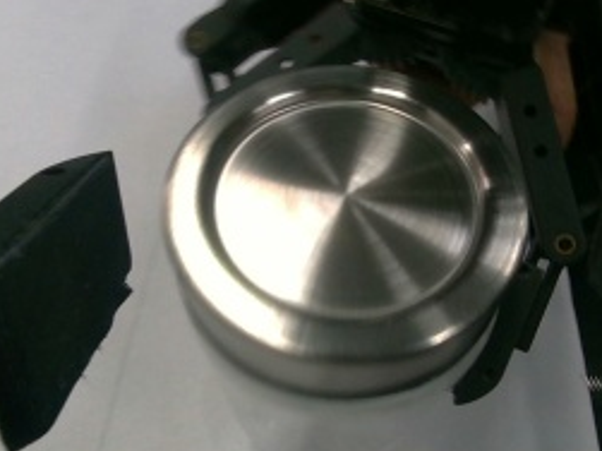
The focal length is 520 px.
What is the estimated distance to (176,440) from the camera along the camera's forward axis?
21.0cm

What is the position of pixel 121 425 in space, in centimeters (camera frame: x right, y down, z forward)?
(-7.2, 8.1, 21.2)

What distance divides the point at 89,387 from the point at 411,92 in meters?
0.18

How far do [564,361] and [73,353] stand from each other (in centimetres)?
22.0

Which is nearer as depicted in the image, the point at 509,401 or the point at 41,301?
the point at 41,301

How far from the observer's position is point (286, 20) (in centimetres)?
19.4

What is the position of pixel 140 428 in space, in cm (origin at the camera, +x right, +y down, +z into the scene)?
(-6.4, 8.2, 21.2)

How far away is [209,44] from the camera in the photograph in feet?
0.62

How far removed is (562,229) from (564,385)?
0.400ft

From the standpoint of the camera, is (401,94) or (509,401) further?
(509,401)

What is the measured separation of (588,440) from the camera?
0.21 metres

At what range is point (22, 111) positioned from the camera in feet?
1.01

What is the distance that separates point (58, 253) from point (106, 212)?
14 mm

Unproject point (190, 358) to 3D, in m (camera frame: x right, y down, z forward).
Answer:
(-0.047, 0.058, 0.228)

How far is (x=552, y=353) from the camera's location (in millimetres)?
231

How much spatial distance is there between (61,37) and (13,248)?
0.32 metres

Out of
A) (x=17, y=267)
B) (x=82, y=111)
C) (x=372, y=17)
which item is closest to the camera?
(x=17, y=267)

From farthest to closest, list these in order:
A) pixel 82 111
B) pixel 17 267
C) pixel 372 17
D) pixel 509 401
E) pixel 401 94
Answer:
pixel 82 111
pixel 509 401
pixel 372 17
pixel 401 94
pixel 17 267

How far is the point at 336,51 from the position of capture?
0.17 meters

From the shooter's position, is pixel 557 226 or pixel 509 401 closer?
pixel 557 226

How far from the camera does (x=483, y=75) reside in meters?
0.15

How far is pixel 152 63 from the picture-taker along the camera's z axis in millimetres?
330

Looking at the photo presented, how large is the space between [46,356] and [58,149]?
0.807 feet
